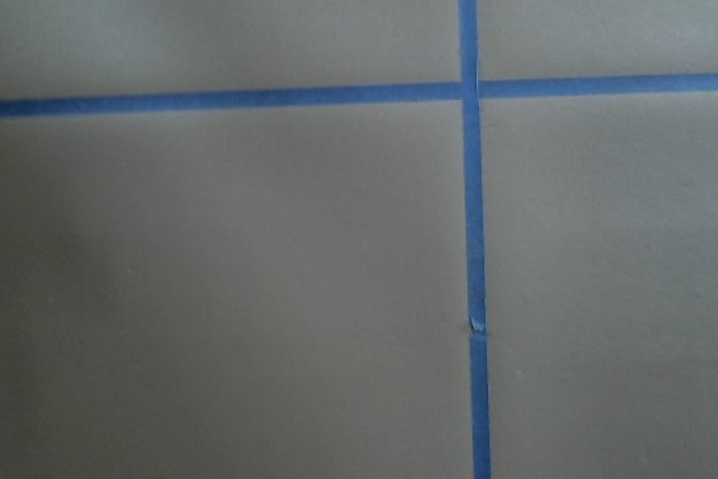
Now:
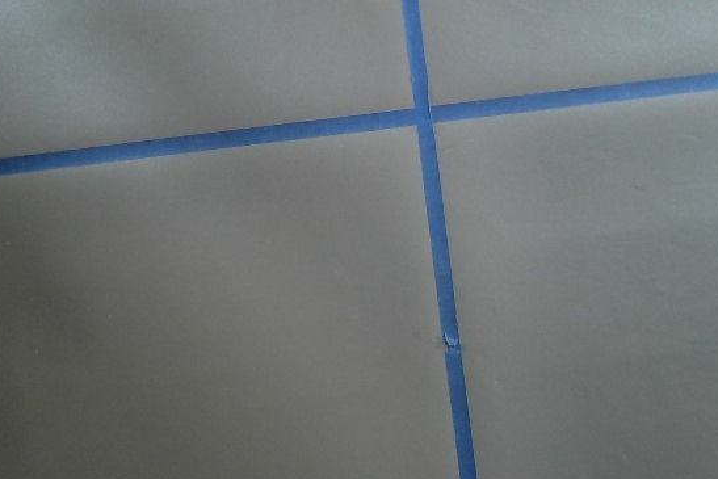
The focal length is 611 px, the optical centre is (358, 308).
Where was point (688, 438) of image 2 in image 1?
[711, 447]
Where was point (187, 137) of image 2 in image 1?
[222, 92]
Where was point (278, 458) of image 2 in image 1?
[290, 431]
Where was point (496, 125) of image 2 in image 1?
[545, 106]
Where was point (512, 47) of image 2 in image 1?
[569, 26]
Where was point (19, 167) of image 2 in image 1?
[47, 110]
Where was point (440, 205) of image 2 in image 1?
[478, 185]
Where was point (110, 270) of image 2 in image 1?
[134, 225]
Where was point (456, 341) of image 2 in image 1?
[482, 327]
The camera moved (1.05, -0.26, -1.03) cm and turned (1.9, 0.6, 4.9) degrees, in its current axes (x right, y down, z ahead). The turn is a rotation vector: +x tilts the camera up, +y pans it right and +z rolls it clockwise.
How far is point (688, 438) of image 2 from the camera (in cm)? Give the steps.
Same point in image 1: (711, 447)
Lens distortion: small
Corrected for the turn = (711, 447) rotated by (-1.9, -0.6, -4.9) degrees = (716, 437)
Disparity in x = 716 − 688 = 28 px
Pixels from centre = 716 − 358 = 358 px
Depth = (focal length × move right − pixels from centre × move ahead) / disparity = (611 × 1.05 − 358 × (-1.03)) / 28 = (641.55 − (-368.74)) / 28 = 1010.29 / 28 = 36.1 cm
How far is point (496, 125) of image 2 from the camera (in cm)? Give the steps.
Same point in image 1: (545, 106)
Lens distortion: small
Corrected for the turn = (545, 106) rotated by (-1.9, -0.6, -4.9) degrees = (519, 114)
Disparity in x = 519 − 496 = 23 px
Pixels from centre = 519 − 358 = 161 px
Depth = (focal length × move right − pixels from centre × move ahead) / disparity = (611 × 1.05 − 161 × (-1.03)) / 23 = (641.55 − (-165.83)) / 23 = 807.38 / 23 = 35.1 cm
